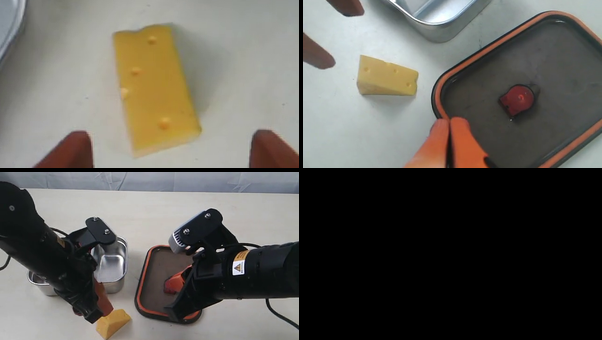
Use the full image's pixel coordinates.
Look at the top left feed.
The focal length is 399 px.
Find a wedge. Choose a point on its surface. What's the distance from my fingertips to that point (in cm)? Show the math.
Where the fingertips would meet: at (172, 162), depth ≈ 12.0 cm
Wedge: at (154, 88), depth ≈ 19.2 cm
Ahead = object depth - fingertip depth = 19.2 - 12.0 = 7.2 cm
Right of the fingertips ≈ -0.7 cm
Down from the fingertips ≈ -1.6 cm
Straight-line distance = √(ahead² + right² + down²) = √(7.2² + (-0.7)² + (-1.6)²) = 7.4 cm
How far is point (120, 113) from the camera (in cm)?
22.2
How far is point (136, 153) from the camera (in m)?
0.187
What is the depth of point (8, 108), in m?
0.213
